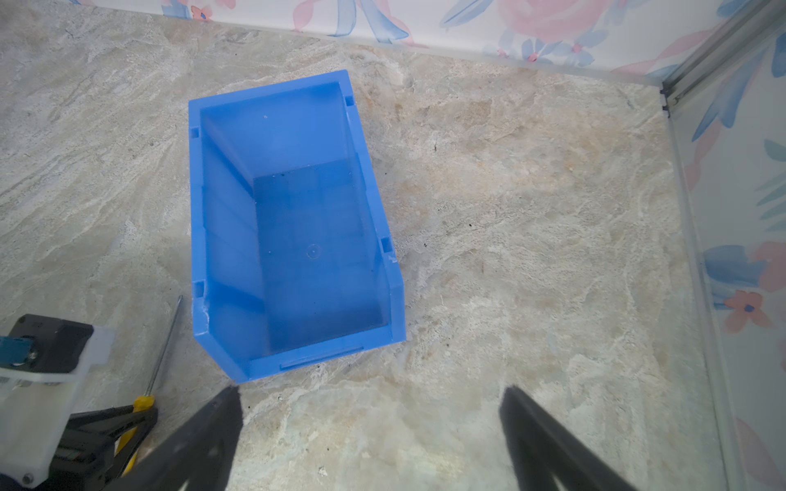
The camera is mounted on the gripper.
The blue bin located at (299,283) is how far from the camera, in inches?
roughly 12.4 in
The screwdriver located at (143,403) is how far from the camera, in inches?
roughly 10.6 in
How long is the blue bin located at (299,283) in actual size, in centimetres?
roughly 24.5 cm
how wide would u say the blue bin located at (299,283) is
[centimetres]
roughly 15.1 cm
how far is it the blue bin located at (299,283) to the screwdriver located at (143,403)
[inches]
roughly 7.1 in
